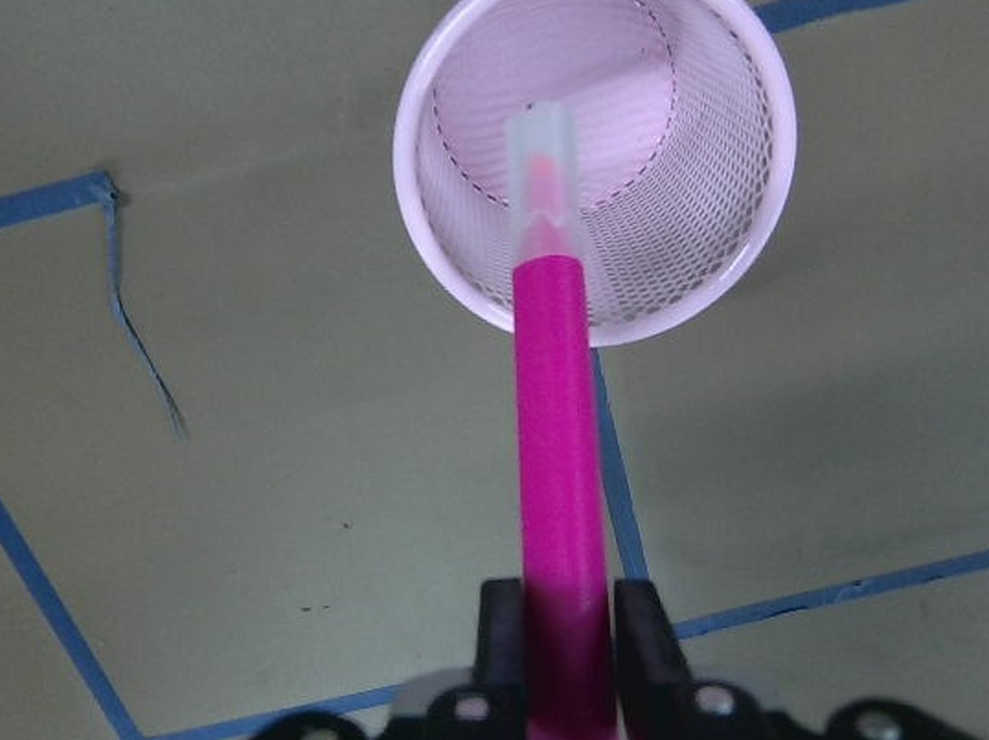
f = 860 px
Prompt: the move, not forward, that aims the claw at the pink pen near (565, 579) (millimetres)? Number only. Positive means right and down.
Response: (-2, -17)

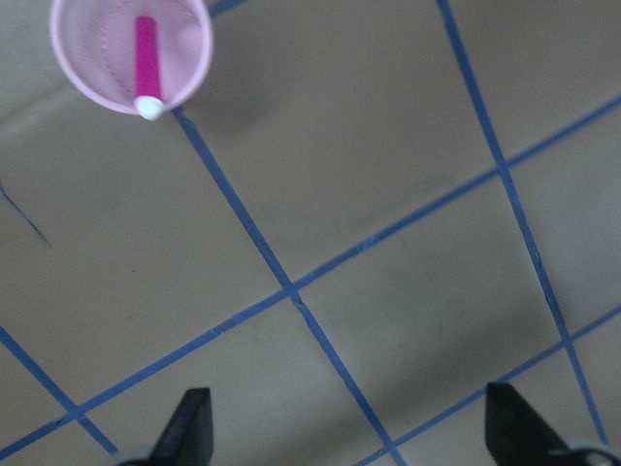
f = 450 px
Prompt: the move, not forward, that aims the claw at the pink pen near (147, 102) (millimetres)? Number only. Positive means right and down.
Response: (-108, -122)

